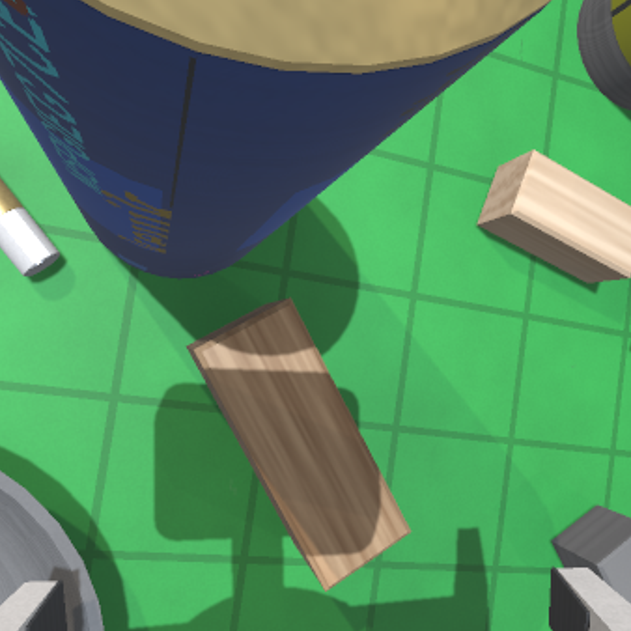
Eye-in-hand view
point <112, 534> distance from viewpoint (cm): 15
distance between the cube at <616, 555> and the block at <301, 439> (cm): 11
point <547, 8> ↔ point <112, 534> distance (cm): 22
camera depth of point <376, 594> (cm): 17
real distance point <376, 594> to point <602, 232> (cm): 13
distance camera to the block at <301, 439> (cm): 13
